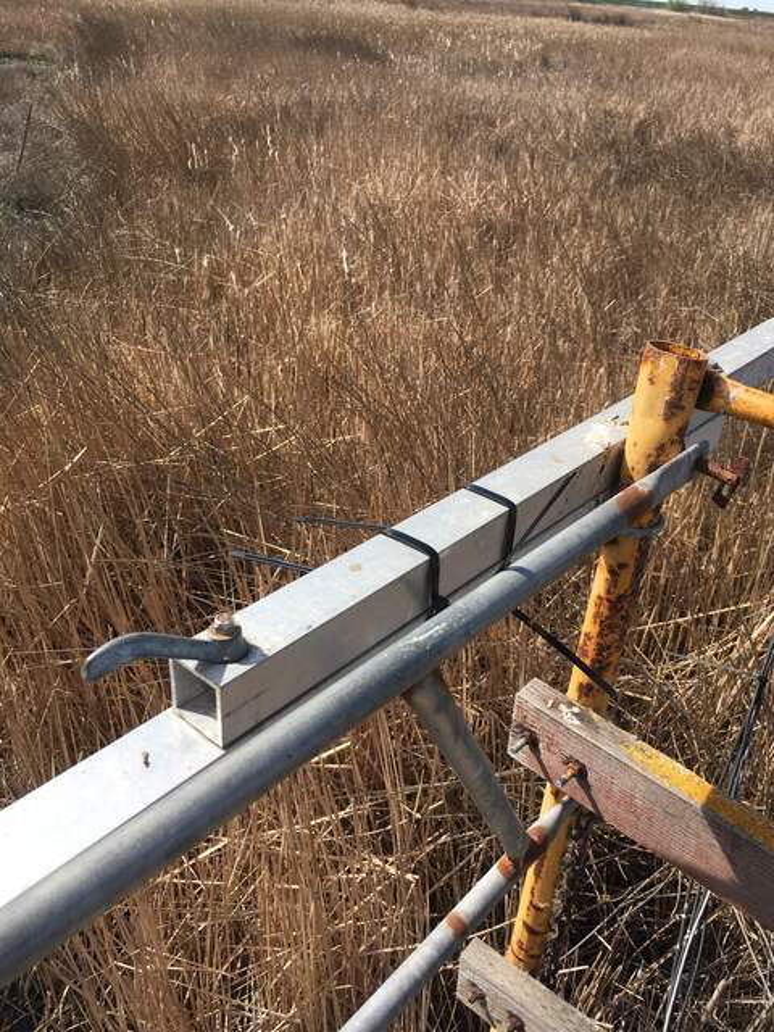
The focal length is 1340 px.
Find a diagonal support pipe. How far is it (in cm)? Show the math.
Position in the image: (468, 761)
Edge pixels: (421, 681), (523, 855)
Apparent size = sqrt((523 - 421)**2 + (855 - 681)**2) = 202 px
Actual size ~ 13.9 cm
Depth = focal length * actual size / apparent size = 1340 * 13.9 / 202 = 92.2 cm
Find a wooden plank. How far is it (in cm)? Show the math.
Position in the image: (513, 995)
Edge pixels: (460, 966), (597, 1031)
Apparent size = sqrt((597 - 460)**2 + (1031 - 966)**2) = 152 px
Actual size ~ 13.4 cm
Depth = focal length * actual size / apparent size = 1340 * 13.4 / 152 = 118.1 cm
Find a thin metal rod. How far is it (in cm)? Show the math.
Position in the image: (453, 929)
Edge pixels: (358, 1031), (573, 802)
Apparent size = sqrt((573 - 358)**2 + (1031 - 802)**2) = 314 px
Actual size ~ 25.3 cm
Depth = focal length * actual size / apparent size = 1340 * 25.3 / 314 = 108.0 cm
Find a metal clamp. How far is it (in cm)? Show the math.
Position in the image: (170, 649)
Edge pixels: (86, 660), (242, 637)
Apparent size = sqrt((242 - 86)**2 + (660 - 637)**2) = 158 px
Actual size ~ 8.7 cm
Depth = focal length * actual size / apparent size = 1340 * 8.7 / 158 = 73.8 cm
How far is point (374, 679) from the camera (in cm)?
75.6
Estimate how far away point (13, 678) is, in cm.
156.7
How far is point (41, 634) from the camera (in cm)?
159.5
